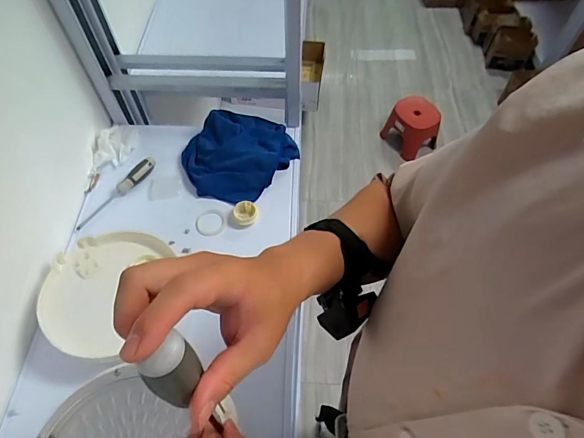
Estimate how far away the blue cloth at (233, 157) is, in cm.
79.3
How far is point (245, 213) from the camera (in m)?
0.716
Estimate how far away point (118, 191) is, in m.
0.742
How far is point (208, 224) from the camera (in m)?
0.732
